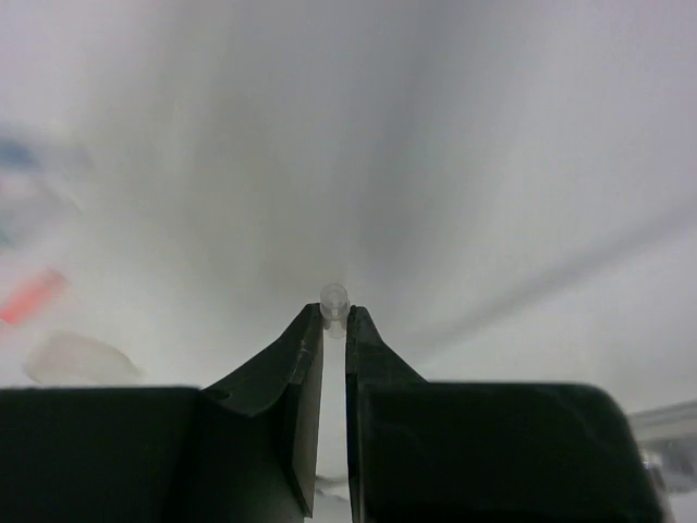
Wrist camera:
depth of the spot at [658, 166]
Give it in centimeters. It's about 10.7 centimeters away.
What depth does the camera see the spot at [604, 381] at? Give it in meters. The camera is 0.205 meters from the spot at [604, 381].
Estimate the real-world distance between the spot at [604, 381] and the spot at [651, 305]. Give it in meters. About 0.068 meters, straight-line.
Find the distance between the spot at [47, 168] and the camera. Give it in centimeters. It's about 13.1 centimeters away.
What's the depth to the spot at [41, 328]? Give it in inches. Looks like 8.9 inches.
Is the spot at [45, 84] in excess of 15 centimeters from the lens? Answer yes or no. No.
